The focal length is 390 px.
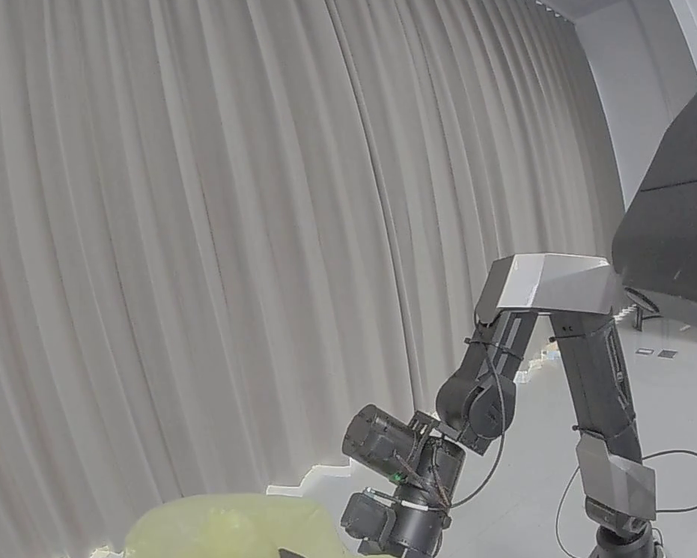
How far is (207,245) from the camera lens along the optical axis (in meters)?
1.310

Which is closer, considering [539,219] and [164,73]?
[164,73]

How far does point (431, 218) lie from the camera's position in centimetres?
179.1

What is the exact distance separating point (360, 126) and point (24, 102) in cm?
129.2

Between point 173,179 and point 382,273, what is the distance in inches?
35.59

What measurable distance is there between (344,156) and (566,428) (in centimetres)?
151.1

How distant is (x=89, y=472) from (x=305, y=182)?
52.38 inches

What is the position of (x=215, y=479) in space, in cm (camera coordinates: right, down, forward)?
(-47.9, 74.9, 126.5)

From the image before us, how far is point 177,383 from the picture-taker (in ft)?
3.959

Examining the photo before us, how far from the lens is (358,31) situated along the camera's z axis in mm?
1671

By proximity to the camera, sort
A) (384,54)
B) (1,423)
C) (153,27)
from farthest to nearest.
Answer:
(384,54)
(153,27)
(1,423)

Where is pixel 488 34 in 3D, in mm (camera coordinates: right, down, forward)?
(859, -1434, 2143)

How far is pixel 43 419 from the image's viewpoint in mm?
959

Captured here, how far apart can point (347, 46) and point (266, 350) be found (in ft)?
4.410

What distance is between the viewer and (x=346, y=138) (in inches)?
63.55

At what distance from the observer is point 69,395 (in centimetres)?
99.9

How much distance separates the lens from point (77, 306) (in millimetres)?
1064

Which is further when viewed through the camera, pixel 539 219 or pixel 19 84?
pixel 539 219

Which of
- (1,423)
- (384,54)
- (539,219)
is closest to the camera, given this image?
(1,423)

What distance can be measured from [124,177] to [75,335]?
0.564 metres

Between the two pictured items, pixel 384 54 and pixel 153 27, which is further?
pixel 384 54

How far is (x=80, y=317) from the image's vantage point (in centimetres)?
106.5

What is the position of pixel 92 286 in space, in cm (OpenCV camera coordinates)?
(-80.6, -0.3, 106.9)
